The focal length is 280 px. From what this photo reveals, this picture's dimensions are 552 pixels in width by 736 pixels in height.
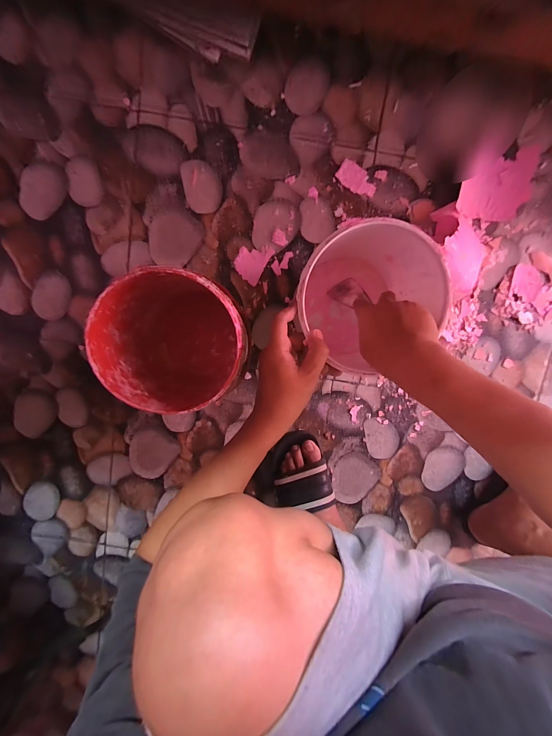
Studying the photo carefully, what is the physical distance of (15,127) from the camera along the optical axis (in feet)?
1.51

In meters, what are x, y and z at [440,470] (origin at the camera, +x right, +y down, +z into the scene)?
(0.329, 0.205, 0.552)

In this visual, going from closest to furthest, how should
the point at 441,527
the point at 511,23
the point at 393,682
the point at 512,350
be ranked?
the point at 393,682, the point at 511,23, the point at 512,350, the point at 441,527

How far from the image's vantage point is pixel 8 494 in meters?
0.54

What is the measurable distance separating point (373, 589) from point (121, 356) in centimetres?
38.9

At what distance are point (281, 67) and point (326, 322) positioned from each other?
1.372 feet

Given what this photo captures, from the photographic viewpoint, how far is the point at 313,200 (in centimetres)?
47.9

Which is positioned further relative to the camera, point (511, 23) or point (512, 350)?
point (512, 350)

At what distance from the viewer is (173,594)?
162mm

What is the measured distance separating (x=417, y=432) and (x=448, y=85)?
0.60 m

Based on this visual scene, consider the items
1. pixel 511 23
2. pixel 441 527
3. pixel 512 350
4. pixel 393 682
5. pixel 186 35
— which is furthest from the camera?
pixel 441 527

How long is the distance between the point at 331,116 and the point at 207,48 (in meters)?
0.21

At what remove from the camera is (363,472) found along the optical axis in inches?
21.79

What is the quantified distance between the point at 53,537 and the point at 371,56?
106.4 centimetres

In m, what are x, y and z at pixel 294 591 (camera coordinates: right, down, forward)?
(0.012, 0.144, 0.178)

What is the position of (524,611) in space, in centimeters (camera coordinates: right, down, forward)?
(25.2, 24.7, 28.0)

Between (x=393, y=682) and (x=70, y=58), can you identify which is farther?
(x=70, y=58)

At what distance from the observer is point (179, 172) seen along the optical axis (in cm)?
46.8

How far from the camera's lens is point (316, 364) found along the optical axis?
12.03 inches

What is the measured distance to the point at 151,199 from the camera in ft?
1.55

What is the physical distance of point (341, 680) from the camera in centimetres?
17.3

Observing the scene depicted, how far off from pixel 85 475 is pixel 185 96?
0.70 meters

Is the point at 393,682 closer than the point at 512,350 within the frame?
Yes
